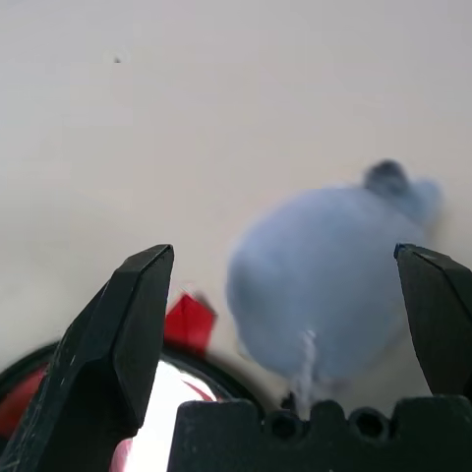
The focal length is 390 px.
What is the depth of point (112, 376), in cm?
7.5
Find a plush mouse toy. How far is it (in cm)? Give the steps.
Pixel: (323, 286)
Edges: (282, 204), (399, 335)
Apparent size = sqrt((399 - 282)^2 + (335 - 204)^2) = 176 px
Real size: about 8.6 cm
Depth = focal length * real size / apparent size = 390 * 8.6 / 176 = 19.1 cm
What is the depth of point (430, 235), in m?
0.192
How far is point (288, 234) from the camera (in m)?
0.201
